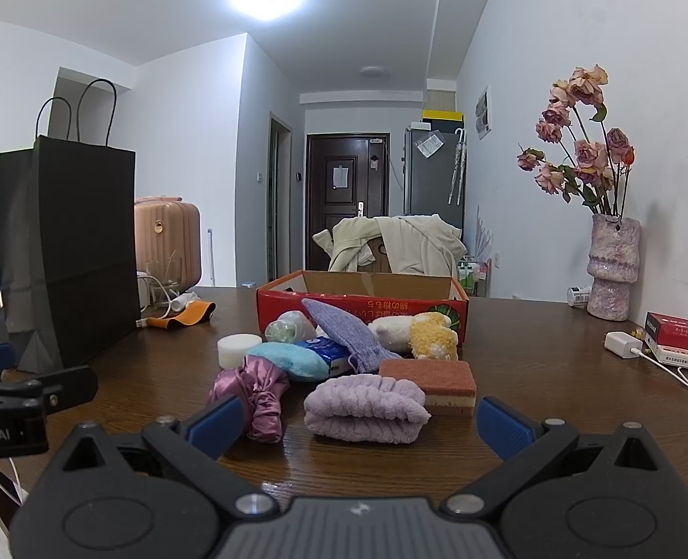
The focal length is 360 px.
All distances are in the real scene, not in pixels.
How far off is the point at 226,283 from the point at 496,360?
2903mm

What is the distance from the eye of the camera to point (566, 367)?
0.418 meters

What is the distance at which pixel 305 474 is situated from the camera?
239mm

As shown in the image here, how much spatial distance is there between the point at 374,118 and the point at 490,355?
4808mm

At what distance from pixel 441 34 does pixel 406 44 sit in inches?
21.39

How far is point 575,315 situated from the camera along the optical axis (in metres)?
0.691

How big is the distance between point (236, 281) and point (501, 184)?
7.405 feet

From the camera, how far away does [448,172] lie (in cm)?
306.2

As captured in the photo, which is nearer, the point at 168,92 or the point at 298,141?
the point at 168,92

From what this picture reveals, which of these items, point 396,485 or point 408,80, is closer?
point 396,485

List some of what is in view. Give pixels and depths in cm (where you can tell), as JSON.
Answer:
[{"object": "blue puff", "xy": [288, 359], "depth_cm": 36.0}, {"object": "yellow-and-white plush", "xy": [419, 335], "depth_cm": 43.4}, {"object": "white foam disc", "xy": [238, 347]}, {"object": "charger", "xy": [624, 342], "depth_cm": 42.7}, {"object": "purple pouch", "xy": [346, 333], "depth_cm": 41.7}, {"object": "red-and-yellow sponge", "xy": [431, 379], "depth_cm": 33.3}]

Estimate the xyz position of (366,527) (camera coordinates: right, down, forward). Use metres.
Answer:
(0.003, 0.039, 0.046)

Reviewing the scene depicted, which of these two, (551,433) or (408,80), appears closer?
(551,433)

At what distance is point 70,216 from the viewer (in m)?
0.390

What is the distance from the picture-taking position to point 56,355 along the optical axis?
0.355 meters

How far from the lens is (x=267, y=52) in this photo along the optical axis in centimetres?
312.6

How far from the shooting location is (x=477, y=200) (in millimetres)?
2549

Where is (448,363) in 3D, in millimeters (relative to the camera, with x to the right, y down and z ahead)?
(113, 90, 371)
